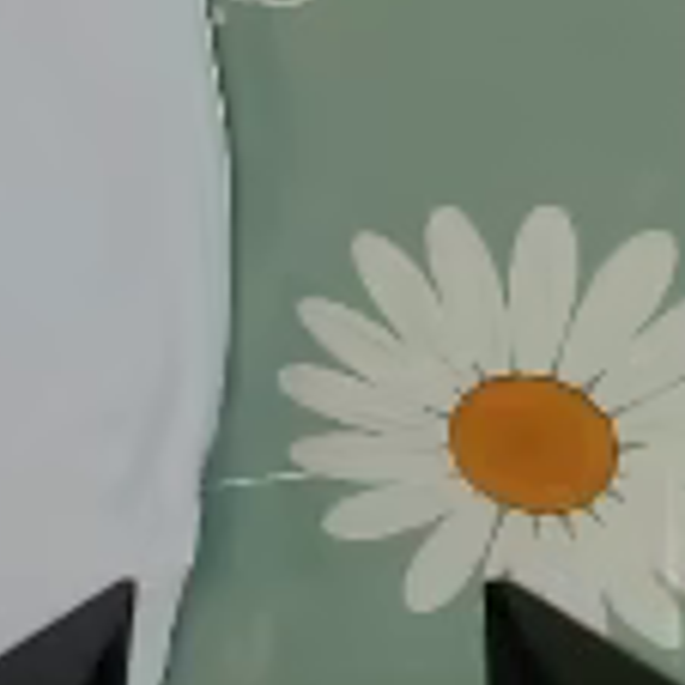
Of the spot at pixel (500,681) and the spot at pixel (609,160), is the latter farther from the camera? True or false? true
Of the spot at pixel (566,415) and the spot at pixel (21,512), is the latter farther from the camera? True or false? true
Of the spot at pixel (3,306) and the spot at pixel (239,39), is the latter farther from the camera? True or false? false
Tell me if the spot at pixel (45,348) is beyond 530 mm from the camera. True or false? false
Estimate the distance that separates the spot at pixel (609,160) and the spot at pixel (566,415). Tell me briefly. 64 mm or so.
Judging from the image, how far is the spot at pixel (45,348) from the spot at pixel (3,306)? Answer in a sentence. It's about 15 mm.
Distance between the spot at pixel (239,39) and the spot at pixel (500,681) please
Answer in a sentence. They're about 164 mm apart.
